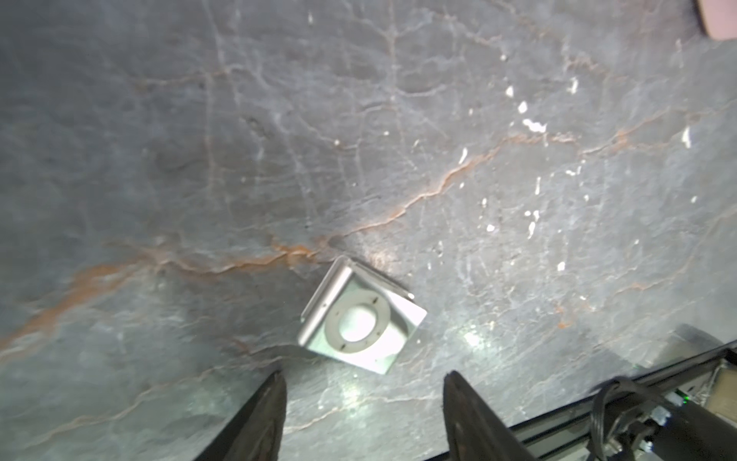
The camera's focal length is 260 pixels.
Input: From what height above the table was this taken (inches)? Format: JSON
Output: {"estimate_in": 3.1}
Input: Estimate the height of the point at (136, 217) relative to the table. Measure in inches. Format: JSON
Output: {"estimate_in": 0.0}
